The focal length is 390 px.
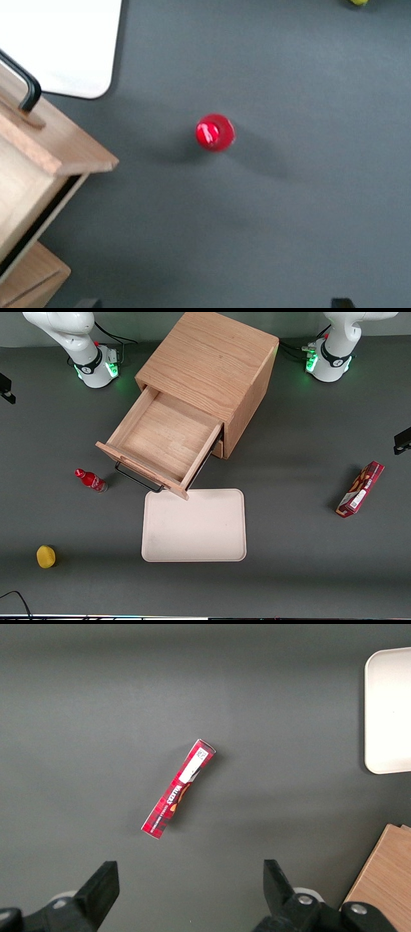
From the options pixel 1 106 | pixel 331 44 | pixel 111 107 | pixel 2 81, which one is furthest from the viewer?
pixel 111 107

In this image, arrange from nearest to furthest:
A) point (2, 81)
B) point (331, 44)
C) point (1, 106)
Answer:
point (1, 106)
point (2, 81)
point (331, 44)

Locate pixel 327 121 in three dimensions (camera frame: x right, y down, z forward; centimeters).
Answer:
(19.9, -5.4, 61.8)

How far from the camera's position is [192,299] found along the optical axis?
665 millimetres

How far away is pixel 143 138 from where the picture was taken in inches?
25.70

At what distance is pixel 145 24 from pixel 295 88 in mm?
264

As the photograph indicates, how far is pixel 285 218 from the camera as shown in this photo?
0.64 m

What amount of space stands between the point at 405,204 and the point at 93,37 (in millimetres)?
580

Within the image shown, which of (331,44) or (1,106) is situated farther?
(331,44)

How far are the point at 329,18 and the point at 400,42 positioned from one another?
120 mm

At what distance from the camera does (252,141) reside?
0.63m

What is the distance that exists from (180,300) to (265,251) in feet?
0.56

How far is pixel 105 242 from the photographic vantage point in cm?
67.4

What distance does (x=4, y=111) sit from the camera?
0.36 metres

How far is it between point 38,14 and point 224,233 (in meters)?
0.47

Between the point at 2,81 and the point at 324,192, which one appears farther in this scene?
the point at 324,192

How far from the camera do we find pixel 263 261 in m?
0.65

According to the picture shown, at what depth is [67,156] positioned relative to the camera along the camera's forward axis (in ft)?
1.24

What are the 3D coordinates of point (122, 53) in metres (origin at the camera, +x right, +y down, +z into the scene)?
(-0.133, -0.162, 0.647)

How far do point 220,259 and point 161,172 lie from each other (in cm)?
17.7

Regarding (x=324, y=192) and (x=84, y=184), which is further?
(x=84, y=184)

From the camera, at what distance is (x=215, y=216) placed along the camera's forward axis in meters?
0.65

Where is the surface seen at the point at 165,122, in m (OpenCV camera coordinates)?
(-0.064, -0.050, 0.647)
